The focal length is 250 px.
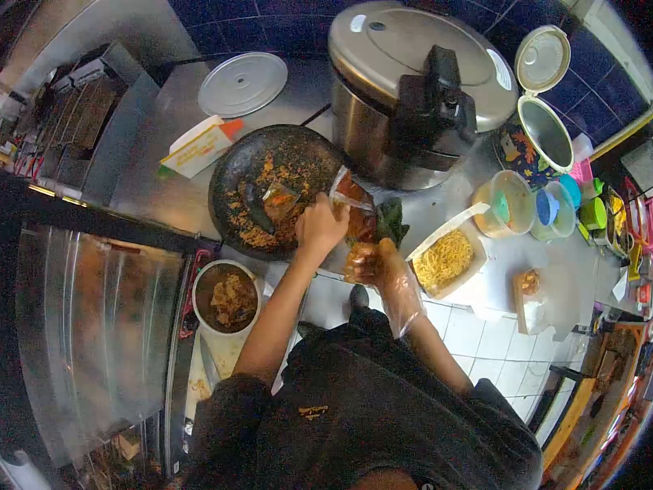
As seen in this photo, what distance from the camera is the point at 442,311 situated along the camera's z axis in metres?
1.402

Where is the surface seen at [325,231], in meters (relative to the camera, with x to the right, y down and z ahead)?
(-0.001, -0.024, 0.428)

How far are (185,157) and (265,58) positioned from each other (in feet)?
1.674

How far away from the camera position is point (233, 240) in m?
0.566

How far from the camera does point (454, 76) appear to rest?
0.237 meters

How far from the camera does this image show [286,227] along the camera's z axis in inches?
22.93

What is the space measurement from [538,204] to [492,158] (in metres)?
0.197

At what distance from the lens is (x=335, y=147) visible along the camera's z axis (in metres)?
0.592

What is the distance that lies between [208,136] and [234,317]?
0.439 meters

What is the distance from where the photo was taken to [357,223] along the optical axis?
0.596 meters

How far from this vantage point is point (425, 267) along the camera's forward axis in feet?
1.948

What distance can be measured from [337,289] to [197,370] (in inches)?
35.02

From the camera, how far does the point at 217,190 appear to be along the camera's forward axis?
570 millimetres

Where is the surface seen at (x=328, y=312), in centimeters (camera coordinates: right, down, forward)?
(1.5, 35.8, 131.7)

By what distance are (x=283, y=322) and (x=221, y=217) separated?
0.317 meters

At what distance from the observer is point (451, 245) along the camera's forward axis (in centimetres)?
56.9

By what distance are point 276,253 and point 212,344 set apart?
298 mm

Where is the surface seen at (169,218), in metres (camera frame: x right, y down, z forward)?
(-0.497, -0.086, 0.687)
